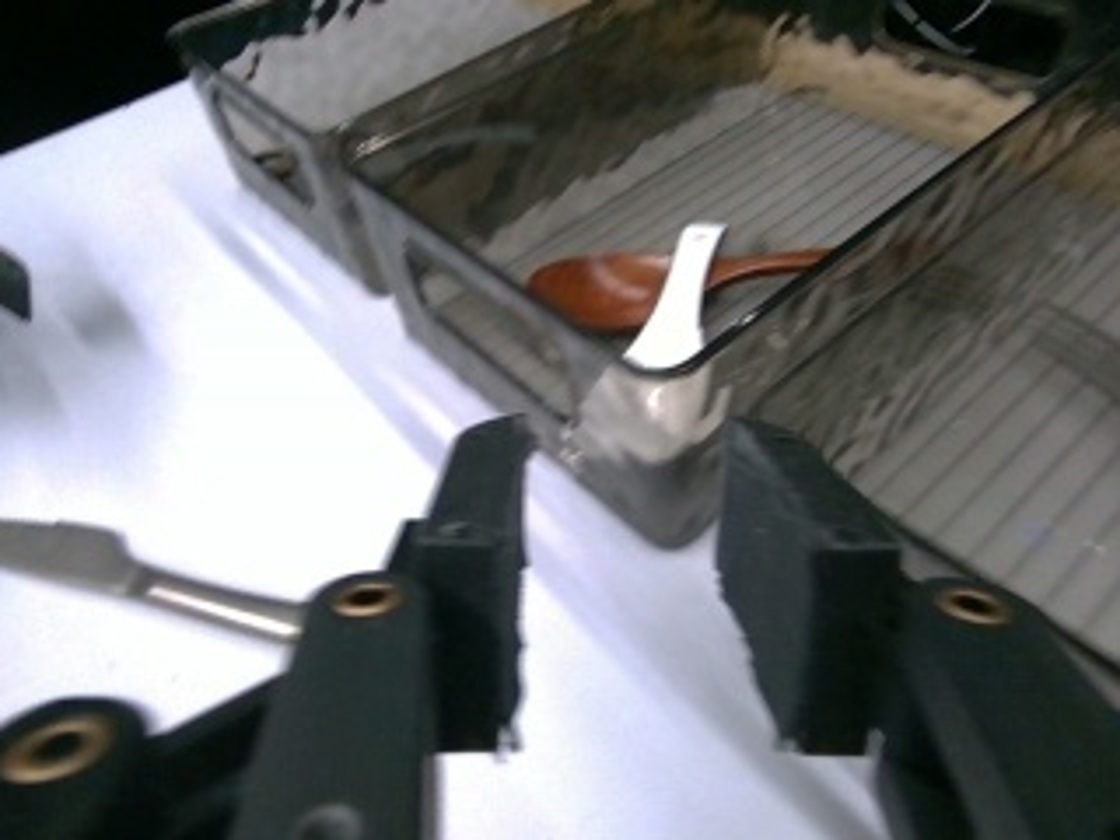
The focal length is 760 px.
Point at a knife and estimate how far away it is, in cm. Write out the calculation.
Pixel: (68, 551)
Edge pixels: (88, 590), (104, 529)
Size in the image = sqrt((104 - 88)^2 + (590 - 529)^2) = 63 px
Real size ≈ 2.2 cm
Distance = focal length * real size / size in the image = 760 * 2.2 / 63 = 26.5 cm
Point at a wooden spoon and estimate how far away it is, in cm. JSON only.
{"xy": [603, 288], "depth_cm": 27.6}
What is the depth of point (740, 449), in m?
0.093
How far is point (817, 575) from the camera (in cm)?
7.0
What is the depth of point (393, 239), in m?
0.252
